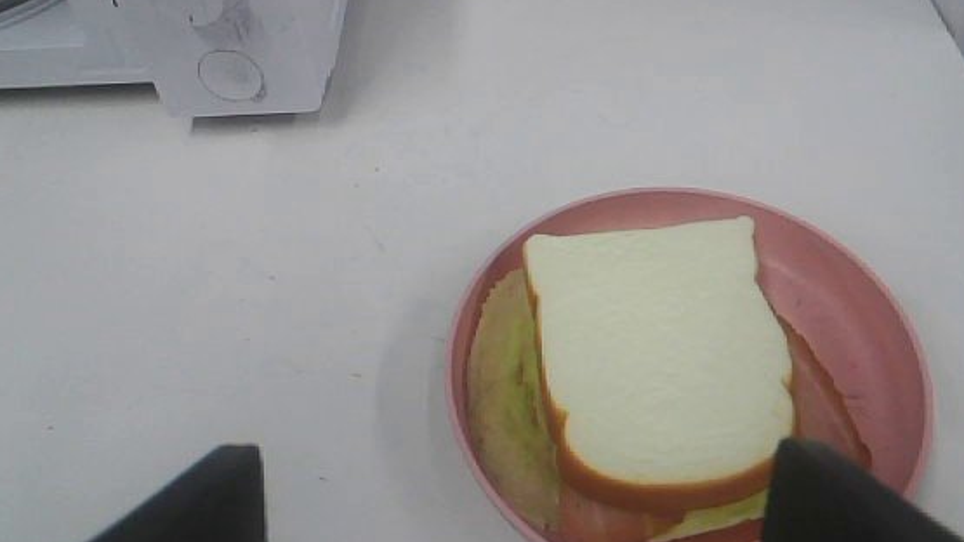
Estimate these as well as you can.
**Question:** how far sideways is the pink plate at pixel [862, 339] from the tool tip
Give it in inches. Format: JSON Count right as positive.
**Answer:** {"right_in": 6.6}

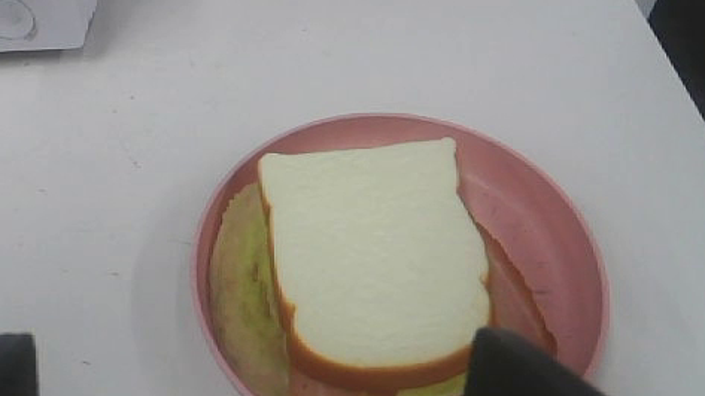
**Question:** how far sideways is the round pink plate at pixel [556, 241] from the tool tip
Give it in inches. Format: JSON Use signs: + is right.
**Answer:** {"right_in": 6.8}

